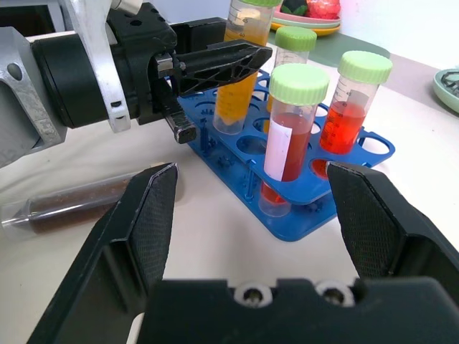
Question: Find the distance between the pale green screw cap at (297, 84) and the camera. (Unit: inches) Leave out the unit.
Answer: 6.0

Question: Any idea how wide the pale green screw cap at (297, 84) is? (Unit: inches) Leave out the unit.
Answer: 1.2

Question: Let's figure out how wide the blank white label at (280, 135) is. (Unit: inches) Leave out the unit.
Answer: 0.5

